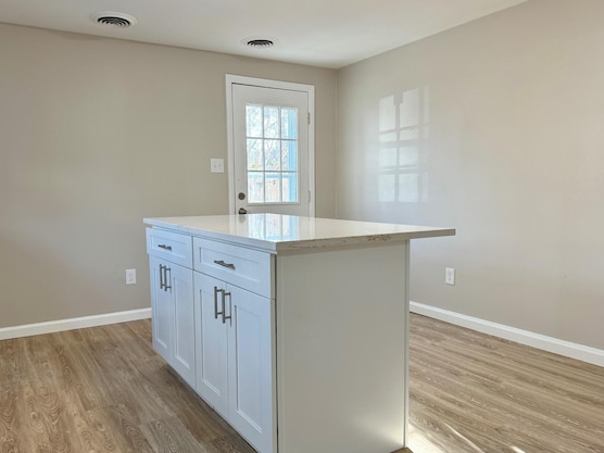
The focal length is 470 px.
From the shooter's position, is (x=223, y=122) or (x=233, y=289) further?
(x=223, y=122)

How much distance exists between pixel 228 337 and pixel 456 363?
1.53m

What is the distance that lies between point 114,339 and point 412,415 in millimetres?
2076

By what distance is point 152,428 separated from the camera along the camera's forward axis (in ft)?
6.50

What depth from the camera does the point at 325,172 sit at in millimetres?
4598

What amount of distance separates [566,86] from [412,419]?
2.09 m

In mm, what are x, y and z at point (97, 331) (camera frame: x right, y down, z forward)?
(-1481, 762, 3368)

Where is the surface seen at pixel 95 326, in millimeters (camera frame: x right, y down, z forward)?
(-1551, 749, 3490)

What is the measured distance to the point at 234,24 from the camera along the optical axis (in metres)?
3.25

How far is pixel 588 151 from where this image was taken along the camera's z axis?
2.72 meters

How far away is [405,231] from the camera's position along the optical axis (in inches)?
66.4

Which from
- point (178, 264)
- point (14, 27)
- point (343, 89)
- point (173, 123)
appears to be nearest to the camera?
point (178, 264)

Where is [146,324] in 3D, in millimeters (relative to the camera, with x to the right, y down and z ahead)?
(-1192, 748, 3573)

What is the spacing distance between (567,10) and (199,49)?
2566mm

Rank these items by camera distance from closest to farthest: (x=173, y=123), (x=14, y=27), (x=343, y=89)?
(x=14, y=27), (x=173, y=123), (x=343, y=89)

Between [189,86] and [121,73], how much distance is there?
53cm

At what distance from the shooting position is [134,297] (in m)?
3.68

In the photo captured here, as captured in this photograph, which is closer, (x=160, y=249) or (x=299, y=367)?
(x=299, y=367)

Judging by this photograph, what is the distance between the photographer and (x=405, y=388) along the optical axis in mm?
1848

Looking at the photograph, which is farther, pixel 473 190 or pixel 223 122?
pixel 223 122

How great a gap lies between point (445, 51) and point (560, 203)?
1.39 metres

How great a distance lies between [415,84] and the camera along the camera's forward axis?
374 cm

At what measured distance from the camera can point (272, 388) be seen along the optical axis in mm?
1539
